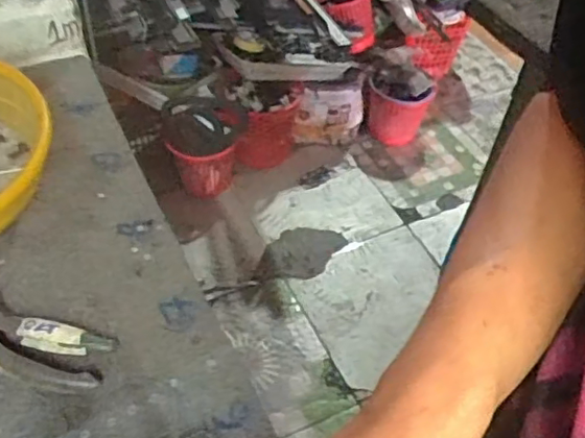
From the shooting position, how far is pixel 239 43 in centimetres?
175.3

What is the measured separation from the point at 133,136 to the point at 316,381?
33.34 inches

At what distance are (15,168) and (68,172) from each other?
0.05 meters

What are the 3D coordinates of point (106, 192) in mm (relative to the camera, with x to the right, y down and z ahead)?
(-184, -26, 615)

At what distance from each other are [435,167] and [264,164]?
517 mm

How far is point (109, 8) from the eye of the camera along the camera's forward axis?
1529 millimetres

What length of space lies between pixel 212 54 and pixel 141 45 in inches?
8.40

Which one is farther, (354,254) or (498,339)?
(354,254)

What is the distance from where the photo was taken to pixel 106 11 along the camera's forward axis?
5.039ft

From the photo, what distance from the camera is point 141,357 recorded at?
0.50 meters

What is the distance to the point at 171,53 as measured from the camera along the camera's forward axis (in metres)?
1.87

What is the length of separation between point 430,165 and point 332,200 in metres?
0.34

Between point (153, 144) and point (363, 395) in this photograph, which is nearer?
point (363, 395)

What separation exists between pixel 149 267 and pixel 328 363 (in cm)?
101.4

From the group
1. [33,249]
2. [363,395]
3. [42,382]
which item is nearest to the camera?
[42,382]

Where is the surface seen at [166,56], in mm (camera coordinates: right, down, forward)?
(-372, -480, 1853)

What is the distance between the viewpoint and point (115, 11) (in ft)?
5.05

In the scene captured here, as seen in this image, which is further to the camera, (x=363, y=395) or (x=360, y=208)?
(x=360, y=208)

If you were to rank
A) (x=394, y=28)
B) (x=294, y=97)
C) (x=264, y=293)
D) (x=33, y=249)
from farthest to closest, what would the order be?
(x=394, y=28) → (x=294, y=97) → (x=264, y=293) → (x=33, y=249)

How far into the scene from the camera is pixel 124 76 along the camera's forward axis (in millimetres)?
1748

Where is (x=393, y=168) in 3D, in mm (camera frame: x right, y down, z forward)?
(305, -153, 1933)

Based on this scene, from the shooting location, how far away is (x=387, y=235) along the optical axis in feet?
5.80

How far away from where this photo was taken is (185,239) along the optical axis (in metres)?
1.74
